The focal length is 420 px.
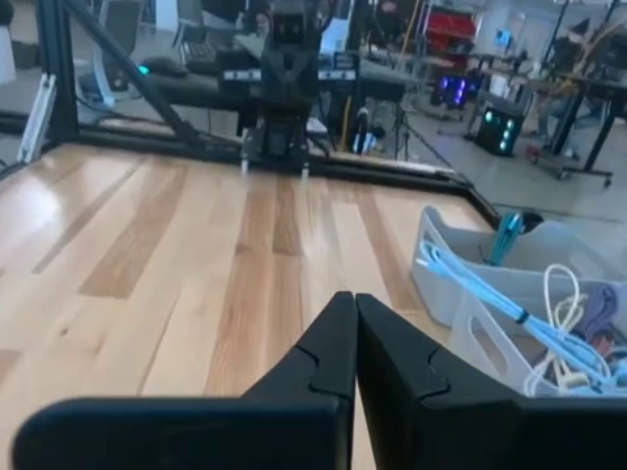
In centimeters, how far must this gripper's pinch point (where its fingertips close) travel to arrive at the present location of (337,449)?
7.1

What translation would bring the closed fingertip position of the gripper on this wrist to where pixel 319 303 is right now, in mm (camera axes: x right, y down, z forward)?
(-5, 50, 324)

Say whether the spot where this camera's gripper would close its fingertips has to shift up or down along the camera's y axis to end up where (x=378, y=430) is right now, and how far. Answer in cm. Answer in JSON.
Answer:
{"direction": "down", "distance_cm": 1.8}

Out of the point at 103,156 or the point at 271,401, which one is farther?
the point at 103,156

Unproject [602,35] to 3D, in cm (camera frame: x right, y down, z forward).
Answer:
(283.5, -195.2, 417.4)

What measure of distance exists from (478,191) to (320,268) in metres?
0.434

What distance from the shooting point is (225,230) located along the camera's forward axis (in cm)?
53.4

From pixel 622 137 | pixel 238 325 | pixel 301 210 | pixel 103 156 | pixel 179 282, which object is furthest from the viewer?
pixel 622 137

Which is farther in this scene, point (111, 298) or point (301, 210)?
point (301, 210)

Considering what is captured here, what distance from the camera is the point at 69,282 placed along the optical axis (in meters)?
0.397

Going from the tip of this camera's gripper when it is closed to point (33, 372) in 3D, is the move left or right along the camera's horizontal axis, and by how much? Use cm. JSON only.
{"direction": "left", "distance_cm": 21.1}

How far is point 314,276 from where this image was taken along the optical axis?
0.477m

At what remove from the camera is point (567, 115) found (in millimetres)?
4428

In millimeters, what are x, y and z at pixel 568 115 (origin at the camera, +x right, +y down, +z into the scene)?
(2649, -1239, 4419)

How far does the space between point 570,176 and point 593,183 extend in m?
0.232

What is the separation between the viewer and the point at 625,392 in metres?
0.357

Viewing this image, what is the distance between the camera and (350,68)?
561 mm

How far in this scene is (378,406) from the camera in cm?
8.2

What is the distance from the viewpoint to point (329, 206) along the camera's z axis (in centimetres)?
65.4

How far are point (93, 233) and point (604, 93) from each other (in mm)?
5135

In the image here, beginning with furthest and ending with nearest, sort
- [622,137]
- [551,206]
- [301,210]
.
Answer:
[622,137]
[551,206]
[301,210]

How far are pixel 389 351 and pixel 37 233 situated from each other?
1.639 feet

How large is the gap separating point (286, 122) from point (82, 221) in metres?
0.370

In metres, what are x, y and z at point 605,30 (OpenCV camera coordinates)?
(2.848, -1.995, 4.156)

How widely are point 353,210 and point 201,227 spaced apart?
235 millimetres

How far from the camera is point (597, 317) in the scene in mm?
369

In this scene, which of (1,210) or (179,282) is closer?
(179,282)
